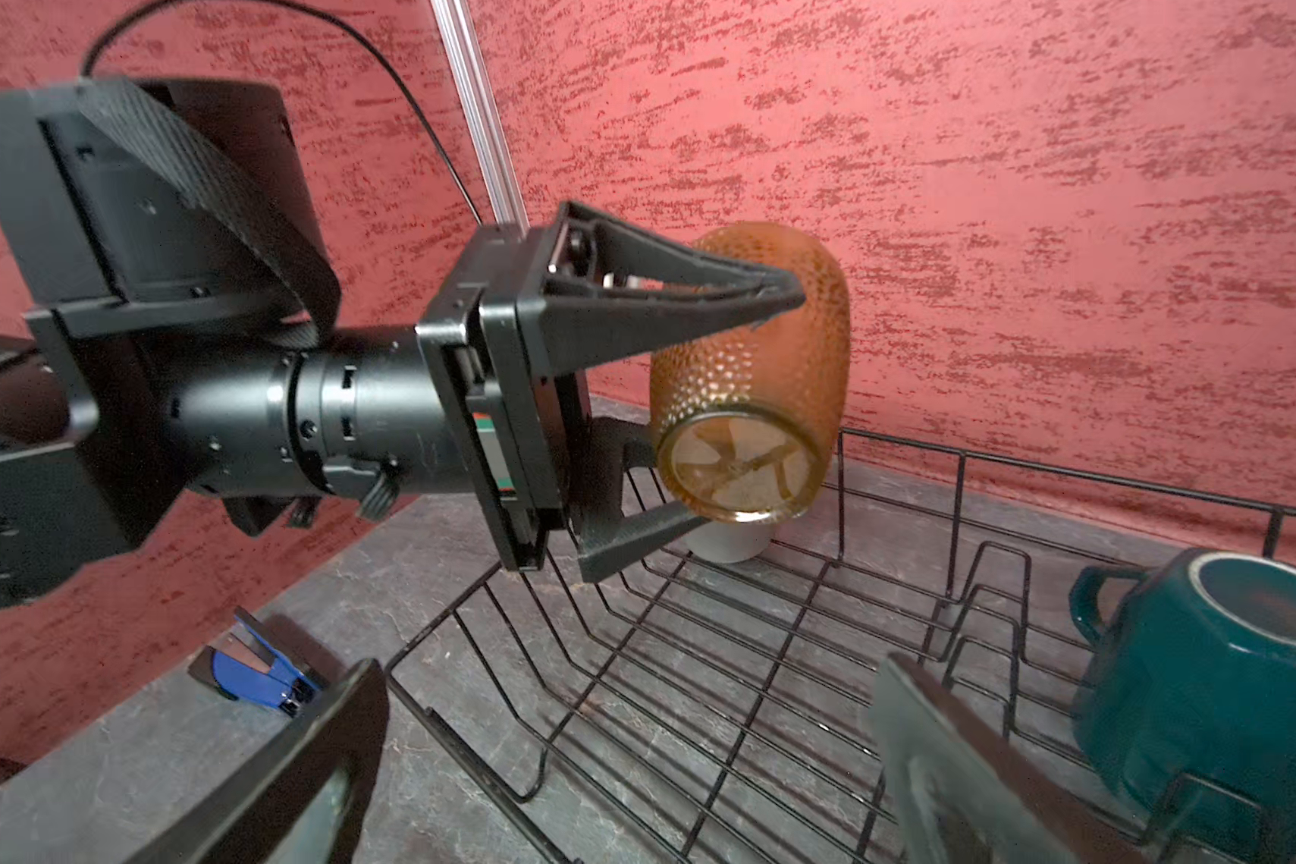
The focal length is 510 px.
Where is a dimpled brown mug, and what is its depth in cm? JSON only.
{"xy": [745, 388], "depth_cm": 14.1}
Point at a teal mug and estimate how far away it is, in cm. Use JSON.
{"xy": [1215, 710], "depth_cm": 20.8}
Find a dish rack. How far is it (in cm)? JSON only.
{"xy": [664, 714], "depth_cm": 36.9}
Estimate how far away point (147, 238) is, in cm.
13.6
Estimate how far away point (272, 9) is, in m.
0.55
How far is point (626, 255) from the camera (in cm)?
16.3
